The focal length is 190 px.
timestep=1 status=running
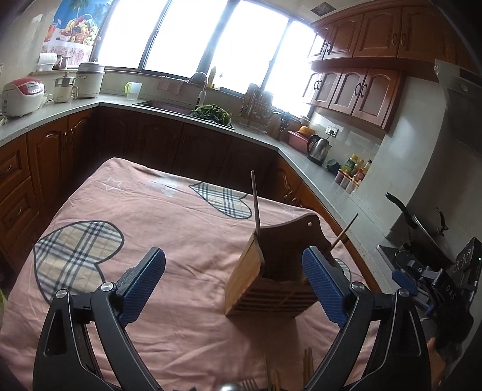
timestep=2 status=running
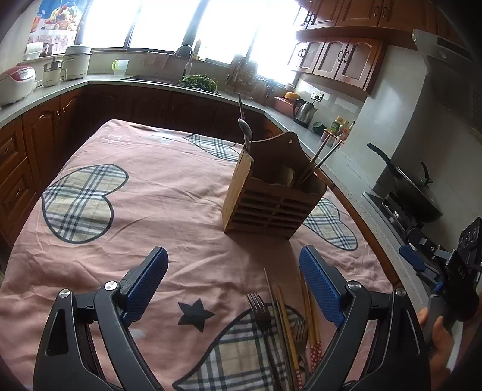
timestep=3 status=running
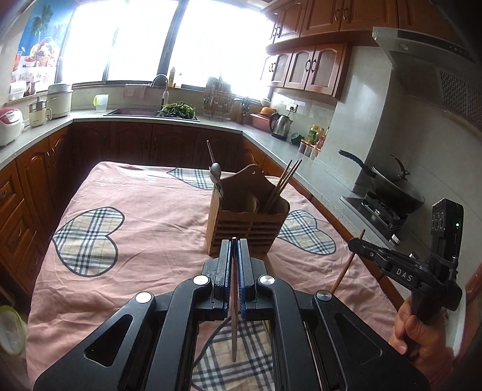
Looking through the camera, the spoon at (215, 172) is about 13 inches away.
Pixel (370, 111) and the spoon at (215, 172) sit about 37 inches from each other.
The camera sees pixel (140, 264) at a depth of 12 inches.
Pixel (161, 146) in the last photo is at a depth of 53 inches.
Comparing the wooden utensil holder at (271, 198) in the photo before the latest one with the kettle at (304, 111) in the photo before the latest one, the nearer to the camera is the wooden utensil holder.
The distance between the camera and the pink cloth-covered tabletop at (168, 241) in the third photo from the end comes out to 14 inches.
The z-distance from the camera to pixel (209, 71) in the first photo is 62 inches.
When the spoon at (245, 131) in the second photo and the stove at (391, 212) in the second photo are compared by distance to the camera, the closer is the spoon.
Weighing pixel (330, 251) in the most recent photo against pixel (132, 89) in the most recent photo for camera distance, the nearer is pixel (330, 251) in the most recent photo.
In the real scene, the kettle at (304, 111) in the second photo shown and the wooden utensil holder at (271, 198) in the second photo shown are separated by 57 inches, point to point.
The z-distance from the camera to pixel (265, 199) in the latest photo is 16 inches.
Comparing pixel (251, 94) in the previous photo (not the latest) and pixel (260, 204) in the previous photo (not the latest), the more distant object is pixel (251, 94) in the previous photo (not the latest).
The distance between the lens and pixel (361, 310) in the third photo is 12 inches.
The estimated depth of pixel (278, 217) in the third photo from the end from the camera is 23 inches.
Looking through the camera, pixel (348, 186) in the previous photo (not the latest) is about 24 inches away.
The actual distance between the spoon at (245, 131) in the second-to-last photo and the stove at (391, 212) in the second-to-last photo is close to 29 inches.
